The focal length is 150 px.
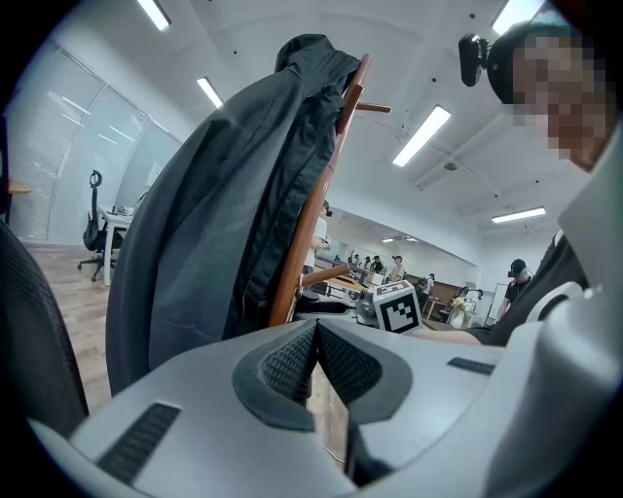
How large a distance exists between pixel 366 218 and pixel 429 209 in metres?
1.778

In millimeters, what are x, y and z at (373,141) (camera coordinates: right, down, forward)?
(1272, -2260, 2581)

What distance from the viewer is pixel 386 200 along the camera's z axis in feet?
10.682

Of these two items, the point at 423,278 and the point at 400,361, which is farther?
the point at 423,278

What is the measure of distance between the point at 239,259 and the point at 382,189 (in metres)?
3.844

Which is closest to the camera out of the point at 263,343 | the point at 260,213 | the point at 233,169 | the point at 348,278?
the point at 263,343

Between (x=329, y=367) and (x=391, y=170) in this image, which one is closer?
(x=329, y=367)

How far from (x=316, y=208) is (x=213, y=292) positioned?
190 millimetres

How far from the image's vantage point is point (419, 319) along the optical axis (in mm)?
170

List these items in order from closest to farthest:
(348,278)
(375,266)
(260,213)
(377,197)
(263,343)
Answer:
(263,343) → (260,213) → (348,278) → (377,197) → (375,266)

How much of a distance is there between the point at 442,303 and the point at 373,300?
5.416 meters

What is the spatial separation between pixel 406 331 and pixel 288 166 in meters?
0.293

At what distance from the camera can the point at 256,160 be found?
4.31 inches

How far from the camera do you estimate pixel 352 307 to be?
0.241 meters

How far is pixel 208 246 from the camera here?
8.4cm

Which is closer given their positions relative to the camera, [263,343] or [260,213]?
[263,343]

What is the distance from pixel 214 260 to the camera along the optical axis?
0.284 feet

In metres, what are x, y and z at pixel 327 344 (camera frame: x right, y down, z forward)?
(0.010, 0.065, 0.088)

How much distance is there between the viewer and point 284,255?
0.760ft

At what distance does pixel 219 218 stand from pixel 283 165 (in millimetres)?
153

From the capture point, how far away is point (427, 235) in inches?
126.35

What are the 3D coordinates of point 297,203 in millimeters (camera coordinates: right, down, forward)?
(-21, -60, 194)

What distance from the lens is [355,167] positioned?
3212mm
